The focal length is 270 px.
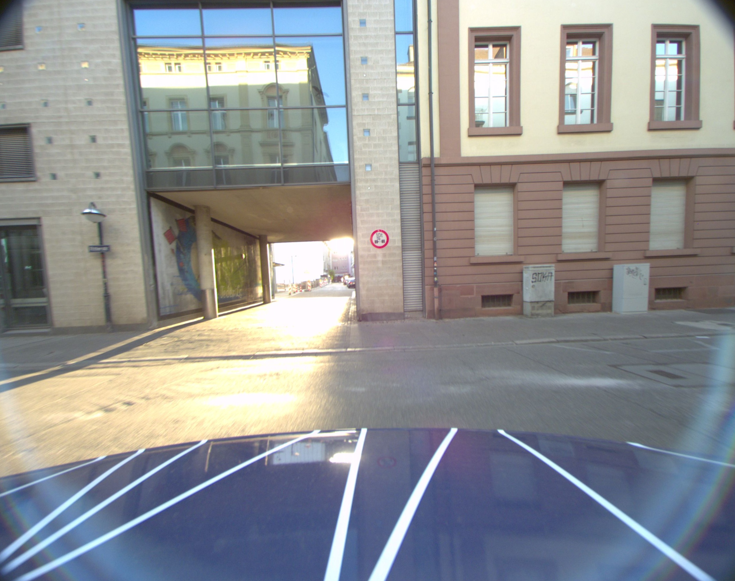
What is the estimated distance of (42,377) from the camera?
16.9 feet

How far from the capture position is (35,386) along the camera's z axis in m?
4.63

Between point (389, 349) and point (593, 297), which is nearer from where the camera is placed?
point (389, 349)

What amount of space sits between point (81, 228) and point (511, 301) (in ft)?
42.1

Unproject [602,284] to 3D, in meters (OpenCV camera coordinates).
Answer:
(7.16, -0.17, 8.18)

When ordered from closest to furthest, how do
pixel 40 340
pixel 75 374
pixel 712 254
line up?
pixel 75 374 < pixel 40 340 < pixel 712 254

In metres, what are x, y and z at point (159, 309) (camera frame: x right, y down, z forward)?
(-6.55, 0.61, 8.32)

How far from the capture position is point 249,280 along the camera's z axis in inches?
607

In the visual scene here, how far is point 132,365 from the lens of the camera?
18.2 ft

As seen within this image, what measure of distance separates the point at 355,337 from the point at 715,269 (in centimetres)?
1133

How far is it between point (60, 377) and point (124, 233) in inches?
170

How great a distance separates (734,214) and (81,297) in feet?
64.6

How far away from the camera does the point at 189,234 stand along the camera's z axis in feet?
32.7

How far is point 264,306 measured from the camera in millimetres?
15863

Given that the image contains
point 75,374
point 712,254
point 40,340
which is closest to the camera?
point 75,374

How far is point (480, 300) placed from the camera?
26.5 feet

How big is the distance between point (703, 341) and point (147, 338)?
1369 cm

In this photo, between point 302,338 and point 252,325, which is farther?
point 252,325

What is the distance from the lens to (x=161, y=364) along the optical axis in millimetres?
5588

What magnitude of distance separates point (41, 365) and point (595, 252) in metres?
14.8

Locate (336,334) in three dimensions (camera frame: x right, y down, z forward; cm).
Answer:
(-85, 121, 726)

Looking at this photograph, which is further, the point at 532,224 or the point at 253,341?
the point at 532,224

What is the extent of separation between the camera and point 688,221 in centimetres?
837
